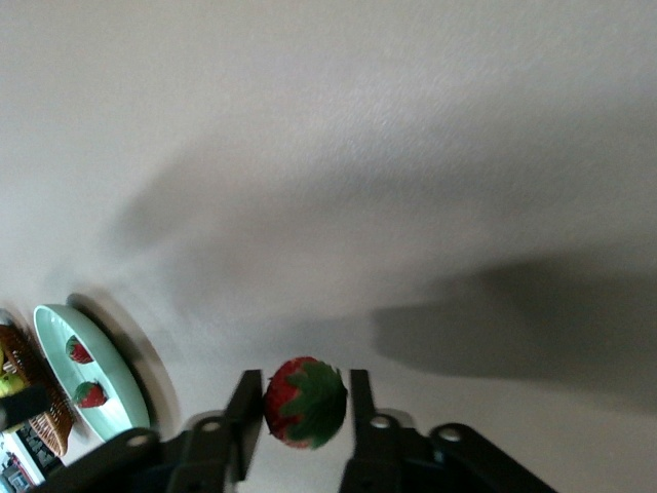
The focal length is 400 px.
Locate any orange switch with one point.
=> Not visible
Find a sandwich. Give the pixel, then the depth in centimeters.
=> Not in the image
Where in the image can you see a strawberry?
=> 303,404
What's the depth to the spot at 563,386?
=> 13.7 cm
